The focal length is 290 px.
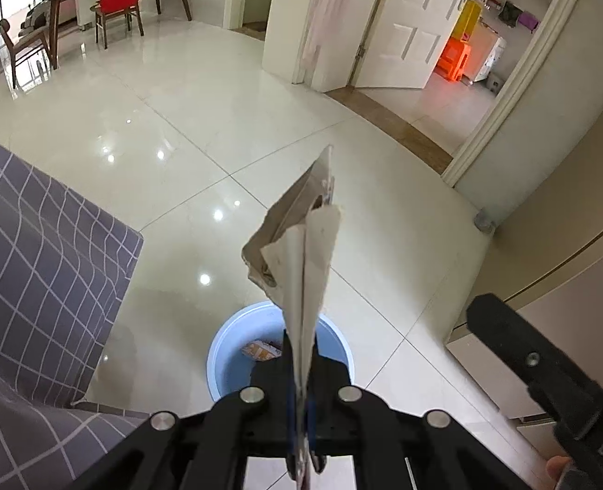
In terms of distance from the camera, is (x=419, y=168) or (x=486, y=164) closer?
(x=486, y=164)

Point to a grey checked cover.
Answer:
[16, 258]

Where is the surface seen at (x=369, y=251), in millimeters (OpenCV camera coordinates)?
(219, 18, 897)

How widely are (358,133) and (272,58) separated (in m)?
0.705

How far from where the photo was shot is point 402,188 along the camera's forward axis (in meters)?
1.109

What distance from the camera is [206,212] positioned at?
848mm

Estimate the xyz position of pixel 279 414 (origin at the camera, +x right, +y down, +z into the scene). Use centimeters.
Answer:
(-0.6, 4.7, 6.9)

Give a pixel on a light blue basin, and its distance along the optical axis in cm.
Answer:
[222, 351], 43.8 cm

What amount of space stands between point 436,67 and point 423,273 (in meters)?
2.467

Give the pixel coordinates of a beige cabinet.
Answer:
(572,253)

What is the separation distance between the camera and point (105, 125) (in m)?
1.004

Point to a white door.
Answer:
[405, 21]

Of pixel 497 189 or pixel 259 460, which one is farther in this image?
pixel 497 189

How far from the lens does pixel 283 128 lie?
3.800ft

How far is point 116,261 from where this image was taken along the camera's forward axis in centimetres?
33.4

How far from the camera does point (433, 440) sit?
5.2 cm

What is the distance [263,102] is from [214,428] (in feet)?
4.652

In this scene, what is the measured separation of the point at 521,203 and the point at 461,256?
0.400 metres

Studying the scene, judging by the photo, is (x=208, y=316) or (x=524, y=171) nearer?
(x=208, y=316)

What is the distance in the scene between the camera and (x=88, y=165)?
86.6 cm

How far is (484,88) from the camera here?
2699 mm

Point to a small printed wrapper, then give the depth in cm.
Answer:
(261, 351), 57.3 cm
